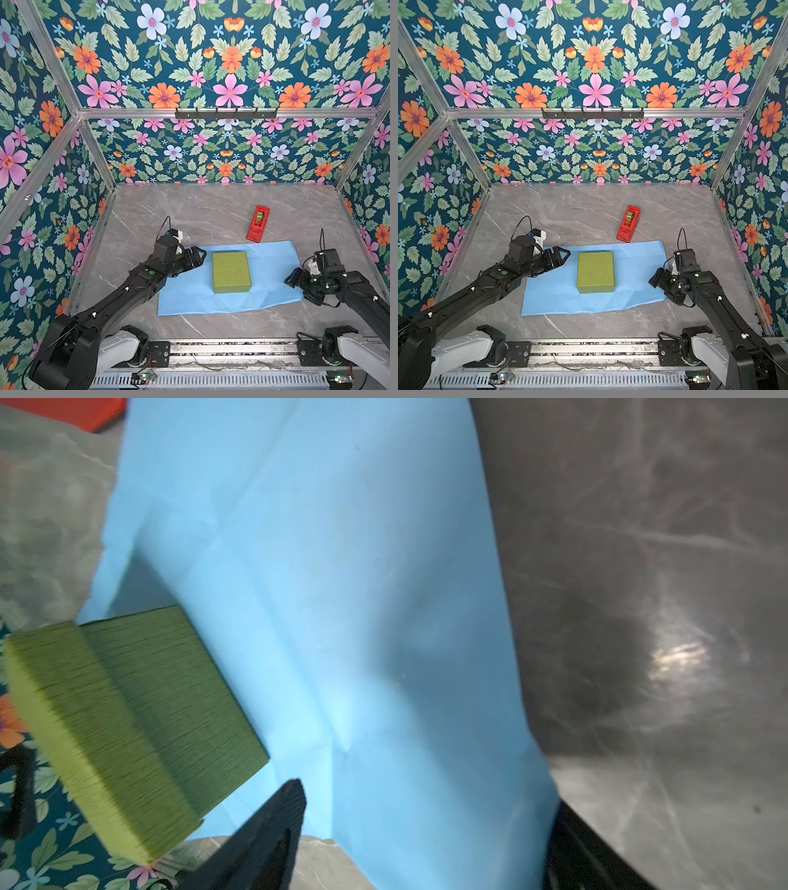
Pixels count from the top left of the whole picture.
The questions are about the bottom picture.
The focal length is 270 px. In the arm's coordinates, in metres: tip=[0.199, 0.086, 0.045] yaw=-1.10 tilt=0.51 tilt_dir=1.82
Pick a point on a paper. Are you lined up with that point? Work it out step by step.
Paper: pixel (340, 569)
Going straight down, the gripper lands at: (448, 729)
Error right in the image: about -0.046 m
Error up in the image: about 0.065 m
Image right, in the arm's axes = (cos(yaw), sin(yaw)) = (cos(-1.10), sin(-1.10)) = (0.454, -0.891)
Image up, in the arm's axes = (-sin(yaw), cos(yaw)) = (0.891, 0.454)
Move = error right * image right + error up * image up = -0.046 * (0.454, -0.891) + 0.065 * (0.891, 0.454) = (0.037, 0.070) m
Goal = tip + move = (0.199, 0.086) + (0.037, 0.070) = (0.236, 0.156) m
Distance to move = sqrt(0.037^2 + 0.070^2) = 0.079 m
Lined up (within 0.02 m)? 0.079 >= 0.02, so no
